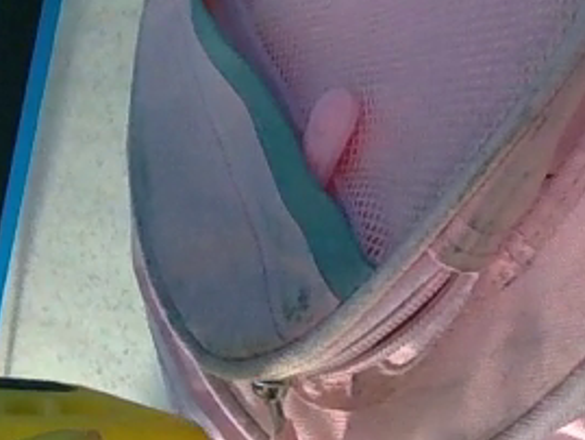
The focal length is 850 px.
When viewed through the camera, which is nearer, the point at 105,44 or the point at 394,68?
the point at 394,68

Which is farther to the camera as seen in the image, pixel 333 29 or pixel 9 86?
pixel 9 86

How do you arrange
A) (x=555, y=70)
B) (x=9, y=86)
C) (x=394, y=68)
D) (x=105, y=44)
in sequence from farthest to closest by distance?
(x=9, y=86), (x=105, y=44), (x=394, y=68), (x=555, y=70)

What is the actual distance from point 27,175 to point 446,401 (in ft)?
1.94

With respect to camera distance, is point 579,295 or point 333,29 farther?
point 333,29

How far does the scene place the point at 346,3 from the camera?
0.19m

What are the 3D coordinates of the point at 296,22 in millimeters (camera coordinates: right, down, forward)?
(1, -49, 208)

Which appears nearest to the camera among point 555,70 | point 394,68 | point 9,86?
point 555,70

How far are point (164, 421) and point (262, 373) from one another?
2.8 centimetres

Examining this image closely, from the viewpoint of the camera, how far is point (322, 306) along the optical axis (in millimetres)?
171

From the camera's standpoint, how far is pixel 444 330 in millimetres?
174

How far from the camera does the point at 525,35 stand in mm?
146

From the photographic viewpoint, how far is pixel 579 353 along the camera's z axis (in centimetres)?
15.6

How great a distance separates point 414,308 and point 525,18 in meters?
0.06

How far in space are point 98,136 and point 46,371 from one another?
0.16 meters

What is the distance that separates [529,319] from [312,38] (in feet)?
0.28

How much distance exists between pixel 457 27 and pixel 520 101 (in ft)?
0.08

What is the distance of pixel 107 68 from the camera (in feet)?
1.94

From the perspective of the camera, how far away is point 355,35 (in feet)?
0.61

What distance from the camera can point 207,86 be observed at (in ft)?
0.75

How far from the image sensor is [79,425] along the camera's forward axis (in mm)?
188

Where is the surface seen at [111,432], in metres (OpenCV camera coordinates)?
(-0.037, 0.044, 0.188)

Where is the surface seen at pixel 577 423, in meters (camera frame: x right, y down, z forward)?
(0.056, 0.040, 0.164)
